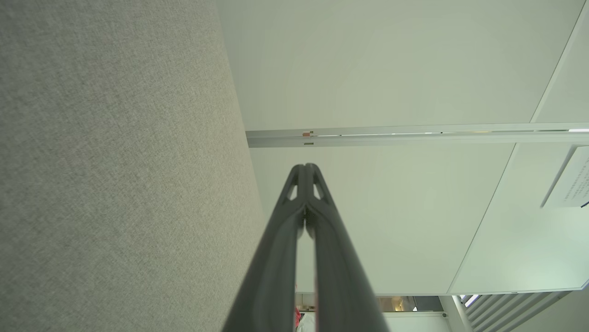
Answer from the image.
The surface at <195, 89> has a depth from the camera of 27.3cm.
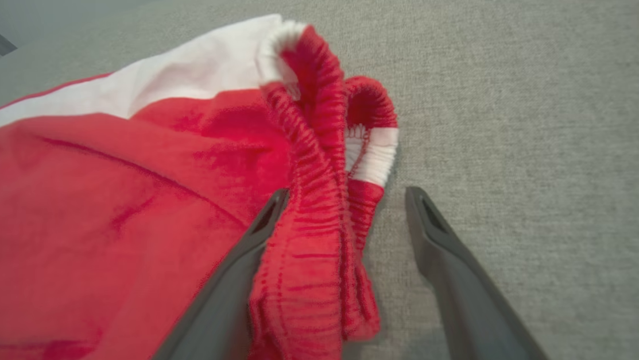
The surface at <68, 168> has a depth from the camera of 11.9cm.
